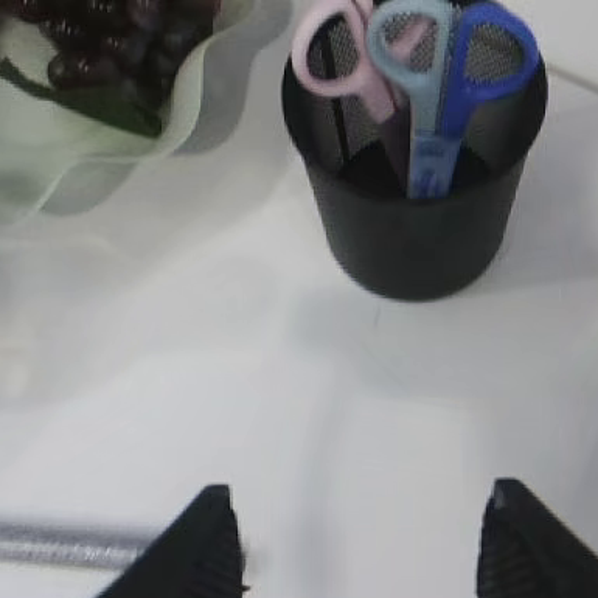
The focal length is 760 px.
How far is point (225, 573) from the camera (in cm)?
10.4
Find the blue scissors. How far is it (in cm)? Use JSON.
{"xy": [445, 97], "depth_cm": 24.0}
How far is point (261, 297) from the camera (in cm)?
33.5
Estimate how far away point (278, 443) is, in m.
0.319
